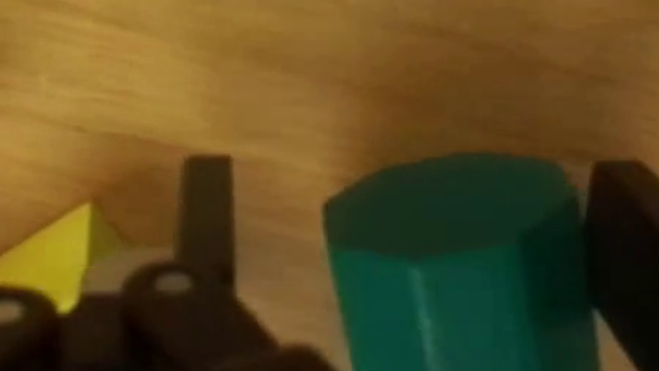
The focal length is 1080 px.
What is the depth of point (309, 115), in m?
0.181
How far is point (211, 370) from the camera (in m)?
0.100
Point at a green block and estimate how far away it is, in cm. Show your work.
Position in the image: (468, 311)
Opposite edges: (344, 332), (587, 294)
Apparent size = √((587 − 344)² + (332 − 294)²) = 246 px
Physical size ≈ 3.6 cm
Depth = focal length × physical size / apparent size = 1080 × 3.6 / 246 = 15.8 cm
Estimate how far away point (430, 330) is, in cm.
14.9
